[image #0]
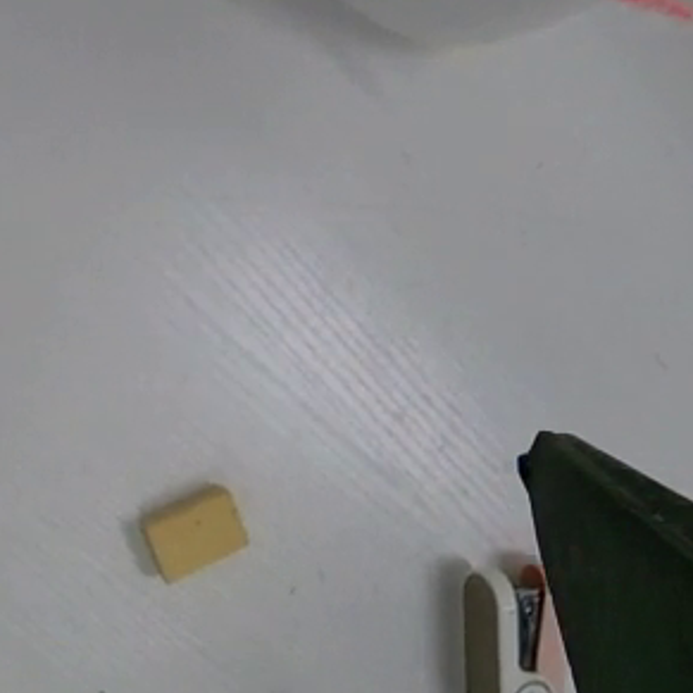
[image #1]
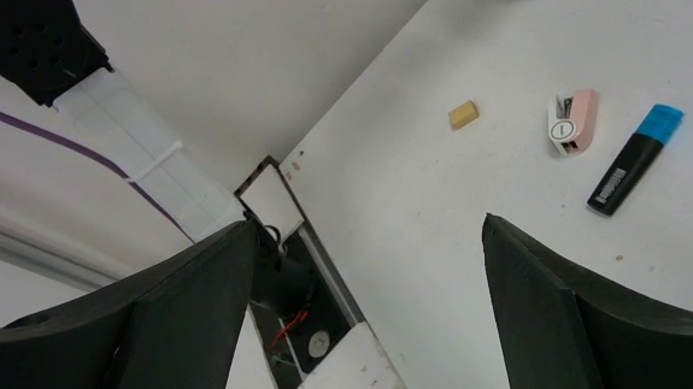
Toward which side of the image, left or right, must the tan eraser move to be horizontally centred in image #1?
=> Left
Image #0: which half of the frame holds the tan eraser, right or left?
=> Left
